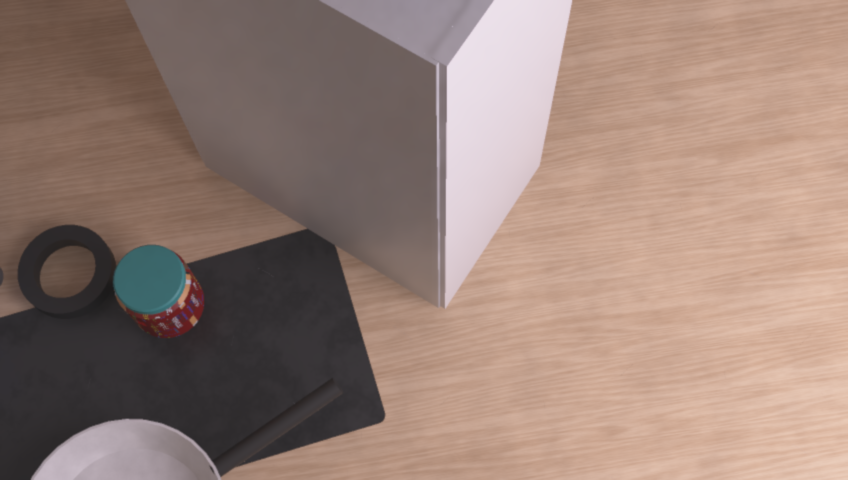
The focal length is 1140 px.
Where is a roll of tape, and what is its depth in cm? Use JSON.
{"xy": [47, 248], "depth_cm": 141.9}
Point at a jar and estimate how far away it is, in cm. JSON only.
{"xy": [158, 291], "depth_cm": 130.4}
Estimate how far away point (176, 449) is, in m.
1.330
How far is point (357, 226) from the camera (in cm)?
130.5
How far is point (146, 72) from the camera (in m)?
1.524
